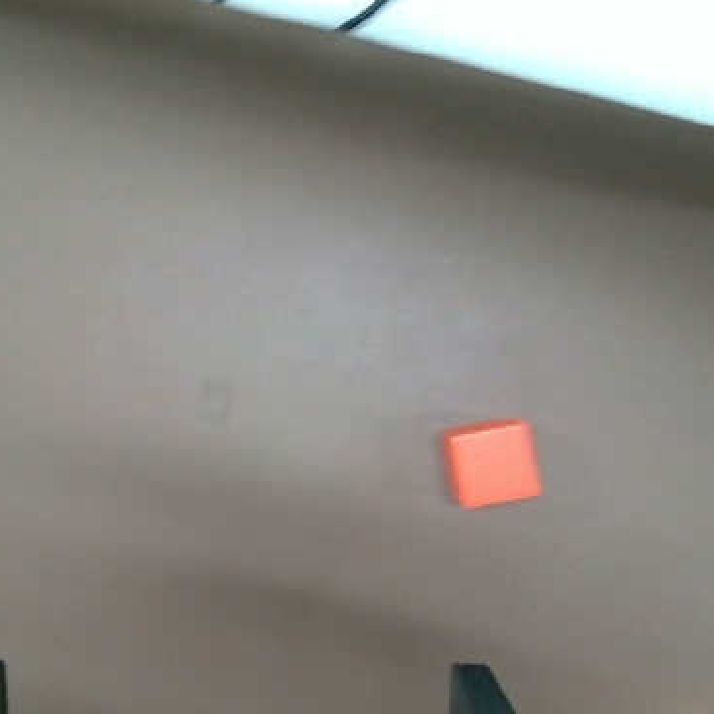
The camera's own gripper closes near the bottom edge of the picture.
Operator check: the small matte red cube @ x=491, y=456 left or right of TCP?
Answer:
right
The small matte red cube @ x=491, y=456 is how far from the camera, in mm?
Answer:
481 millimetres
